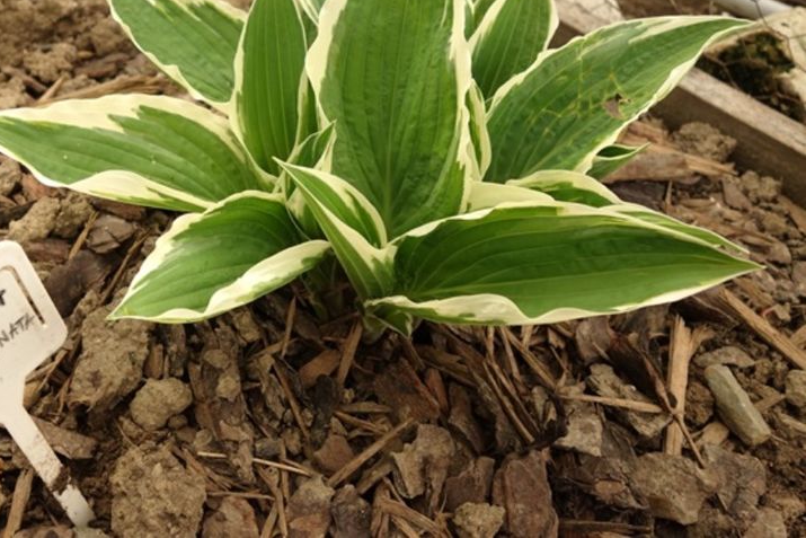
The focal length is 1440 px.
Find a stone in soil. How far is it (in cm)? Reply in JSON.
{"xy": [108, 360], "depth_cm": 60.4}
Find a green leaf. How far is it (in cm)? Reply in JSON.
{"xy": [548, 264], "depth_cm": 54.9}
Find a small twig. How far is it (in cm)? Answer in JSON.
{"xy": [678, 381], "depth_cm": 66.0}
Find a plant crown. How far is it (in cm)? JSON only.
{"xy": [381, 137], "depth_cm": 58.0}
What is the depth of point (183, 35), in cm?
63.8
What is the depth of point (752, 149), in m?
0.774
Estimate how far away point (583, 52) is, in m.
0.619
